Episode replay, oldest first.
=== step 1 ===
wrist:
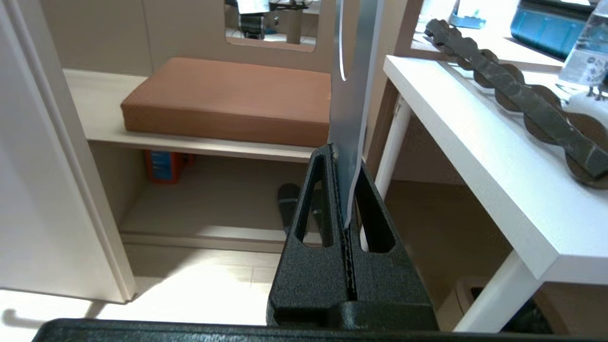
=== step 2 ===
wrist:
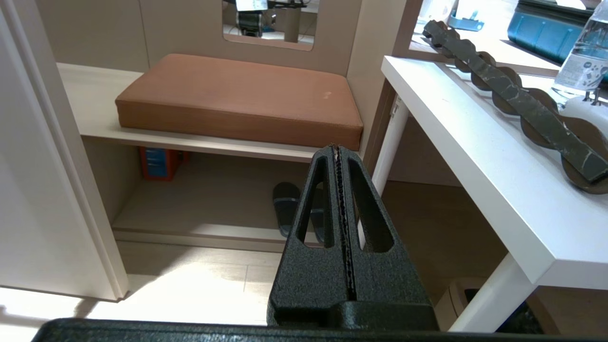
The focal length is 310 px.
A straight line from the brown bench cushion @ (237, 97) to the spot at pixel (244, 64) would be 28.6 centimeters long.
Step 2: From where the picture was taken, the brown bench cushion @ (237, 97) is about 87.7 centimeters away.
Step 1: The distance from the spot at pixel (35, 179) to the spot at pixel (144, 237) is 44.4 centimeters.
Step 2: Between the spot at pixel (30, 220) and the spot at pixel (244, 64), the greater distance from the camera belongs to the spot at pixel (244, 64).
